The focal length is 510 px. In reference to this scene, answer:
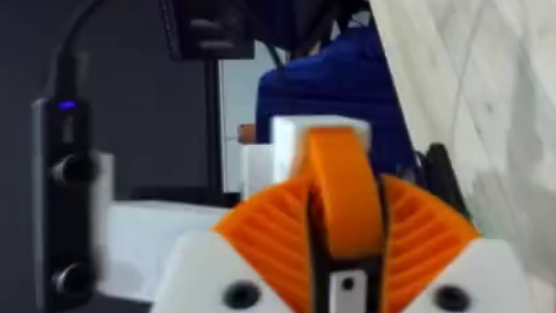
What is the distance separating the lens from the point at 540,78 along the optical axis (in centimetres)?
31.5

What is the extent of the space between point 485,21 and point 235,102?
172.4 cm

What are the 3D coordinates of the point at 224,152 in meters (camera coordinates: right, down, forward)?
(-0.199, -0.016, 1.966)

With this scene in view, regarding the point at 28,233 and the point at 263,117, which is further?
the point at 28,233

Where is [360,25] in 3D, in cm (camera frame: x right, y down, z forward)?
(24.9, -39.3, 150.6)

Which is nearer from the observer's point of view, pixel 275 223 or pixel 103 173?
pixel 275 223

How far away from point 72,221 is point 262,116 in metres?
1.13

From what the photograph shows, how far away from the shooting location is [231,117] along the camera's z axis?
2.04 metres

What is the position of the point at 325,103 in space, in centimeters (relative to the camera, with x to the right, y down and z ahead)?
(13.6, -14.9, 142.4)

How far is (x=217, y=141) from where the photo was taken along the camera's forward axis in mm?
1919

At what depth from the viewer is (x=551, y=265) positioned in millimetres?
311

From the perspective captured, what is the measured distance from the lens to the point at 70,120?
30.9cm

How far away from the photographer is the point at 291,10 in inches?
77.01

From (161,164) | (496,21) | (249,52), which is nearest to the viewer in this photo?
(496,21)

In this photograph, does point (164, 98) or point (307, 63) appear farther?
point (164, 98)

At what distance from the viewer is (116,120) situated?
191.0 cm

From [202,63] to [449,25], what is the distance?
5.573ft

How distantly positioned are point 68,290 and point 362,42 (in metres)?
1.25

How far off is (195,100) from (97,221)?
171.9 cm

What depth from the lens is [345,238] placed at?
0.466 feet

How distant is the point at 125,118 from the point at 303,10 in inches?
39.93

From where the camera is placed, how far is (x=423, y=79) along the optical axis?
1.690ft

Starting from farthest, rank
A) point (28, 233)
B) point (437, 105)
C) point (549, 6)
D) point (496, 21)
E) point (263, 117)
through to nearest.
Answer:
point (28, 233), point (263, 117), point (437, 105), point (496, 21), point (549, 6)
